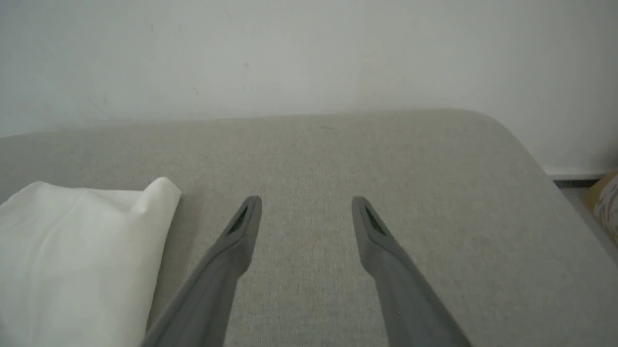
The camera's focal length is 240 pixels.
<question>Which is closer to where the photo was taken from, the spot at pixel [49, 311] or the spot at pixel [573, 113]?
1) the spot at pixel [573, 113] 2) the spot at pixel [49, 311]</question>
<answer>2</answer>
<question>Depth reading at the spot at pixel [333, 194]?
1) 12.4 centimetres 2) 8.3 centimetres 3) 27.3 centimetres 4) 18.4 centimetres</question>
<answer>3</answer>
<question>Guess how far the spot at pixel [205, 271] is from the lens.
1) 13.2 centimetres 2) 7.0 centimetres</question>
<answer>2</answer>
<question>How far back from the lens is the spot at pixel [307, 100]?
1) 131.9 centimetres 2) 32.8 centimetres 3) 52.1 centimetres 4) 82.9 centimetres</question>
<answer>3</answer>
